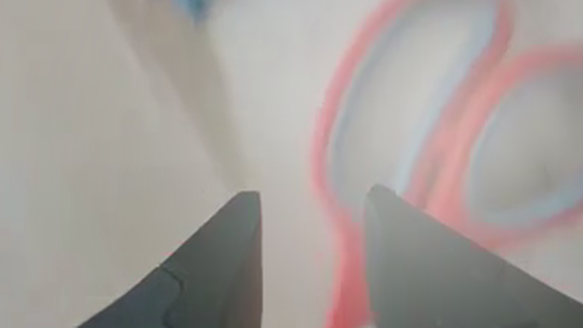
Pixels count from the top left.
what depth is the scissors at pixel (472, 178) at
0.154 metres
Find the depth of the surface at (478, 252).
0.081 metres
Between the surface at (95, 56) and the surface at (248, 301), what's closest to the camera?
the surface at (248, 301)
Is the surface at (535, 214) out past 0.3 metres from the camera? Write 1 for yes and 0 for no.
0
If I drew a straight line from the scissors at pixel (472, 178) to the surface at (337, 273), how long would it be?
0.044 metres
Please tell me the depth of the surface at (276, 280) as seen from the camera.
0.169 metres
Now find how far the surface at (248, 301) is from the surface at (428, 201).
0.085 metres
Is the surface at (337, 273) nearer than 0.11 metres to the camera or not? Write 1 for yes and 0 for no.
0
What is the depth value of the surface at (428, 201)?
0.155 metres
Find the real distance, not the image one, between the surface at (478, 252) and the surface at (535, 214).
0.080 metres
